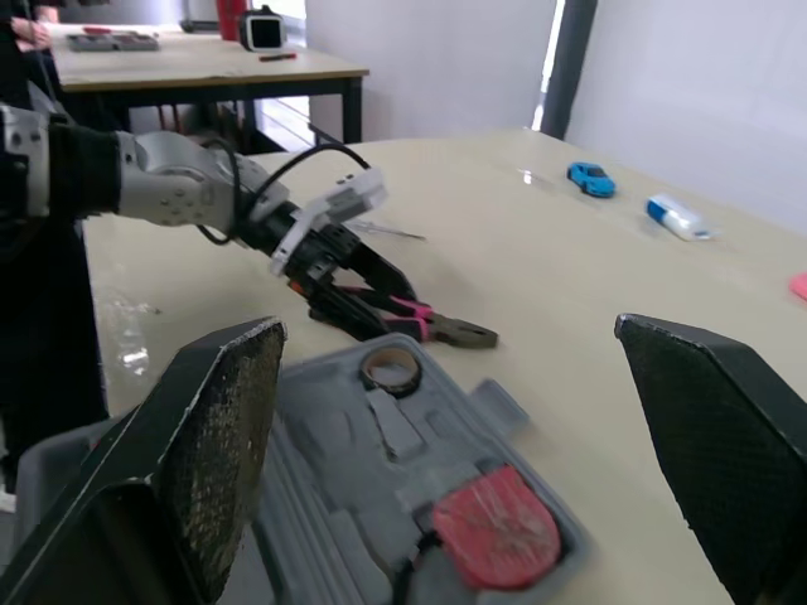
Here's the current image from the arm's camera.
How far should the jaws open to grab the dark tape roll at (380, 359)? Best guess: 4.3 centimetres.
